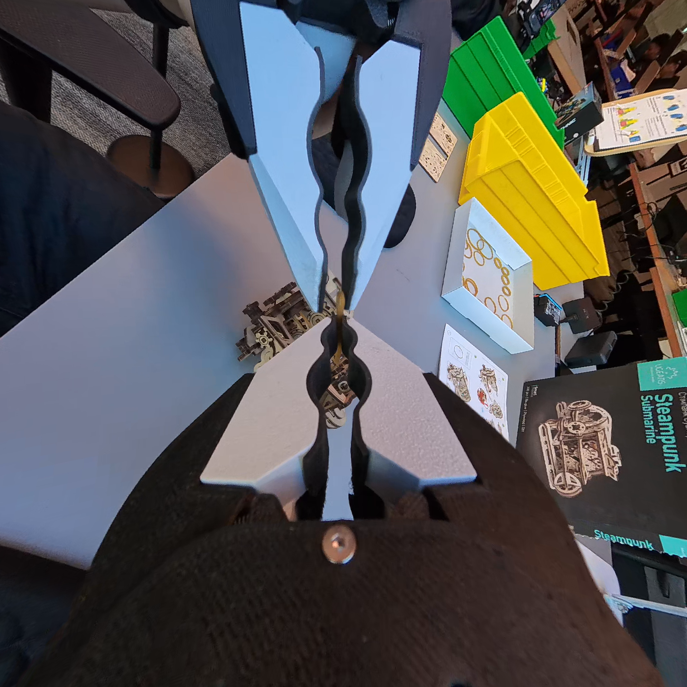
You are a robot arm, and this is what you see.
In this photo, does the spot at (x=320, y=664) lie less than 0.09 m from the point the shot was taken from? yes
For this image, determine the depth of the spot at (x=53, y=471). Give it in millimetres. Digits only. 152
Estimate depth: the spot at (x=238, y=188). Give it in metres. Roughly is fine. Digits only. 0.26
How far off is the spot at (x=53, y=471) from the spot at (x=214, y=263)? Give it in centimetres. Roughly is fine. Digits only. 16
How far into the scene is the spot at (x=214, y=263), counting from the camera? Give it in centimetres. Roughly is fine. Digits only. 23
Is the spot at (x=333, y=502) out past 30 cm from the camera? no
